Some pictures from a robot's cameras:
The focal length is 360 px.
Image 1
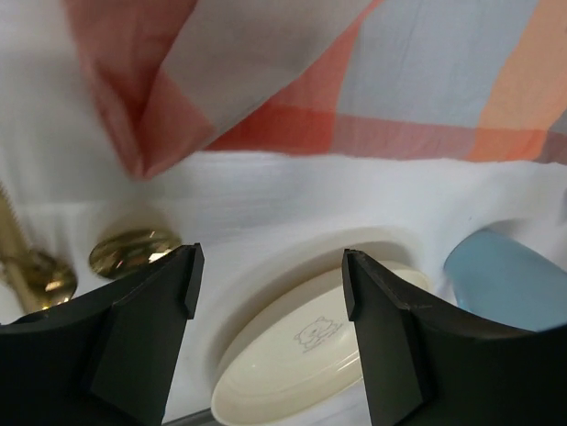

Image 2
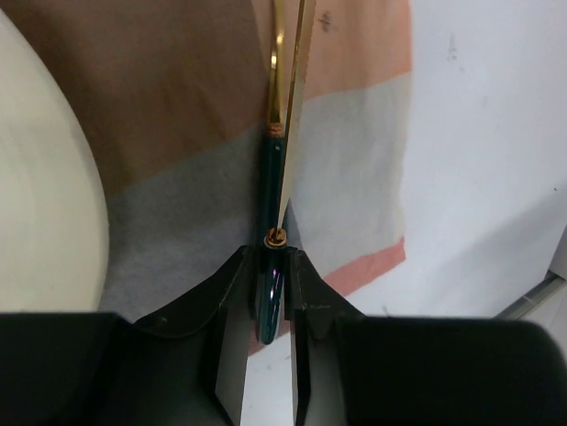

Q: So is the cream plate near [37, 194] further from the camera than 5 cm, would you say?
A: yes
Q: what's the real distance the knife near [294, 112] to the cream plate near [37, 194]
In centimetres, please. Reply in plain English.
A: The Euclidean distance from the knife near [294, 112] to the cream plate near [37, 194] measures 9.5 cm.
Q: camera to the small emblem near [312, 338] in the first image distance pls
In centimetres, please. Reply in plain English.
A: The estimated depth of the small emblem near [312, 338] in the first image from the camera is 30.8 cm.
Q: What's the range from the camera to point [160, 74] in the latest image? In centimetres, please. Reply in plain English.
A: Point [160, 74] in the latest image sits 11.9 cm from the camera.
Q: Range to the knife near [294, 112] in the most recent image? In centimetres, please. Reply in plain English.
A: The knife near [294, 112] in the most recent image lies at roughly 14.6 cm from the camera.
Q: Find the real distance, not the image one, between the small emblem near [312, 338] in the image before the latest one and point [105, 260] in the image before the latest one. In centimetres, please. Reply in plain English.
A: As the crow flies, the small emblem near [312, 338] in the image before the latest one to point [105, 260] in the image before the latest one is 20.5 cm.
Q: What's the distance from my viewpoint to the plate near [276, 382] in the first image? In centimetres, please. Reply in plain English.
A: The camera is separated from the plate near [276, 382] in the first image by 32.9 cm.
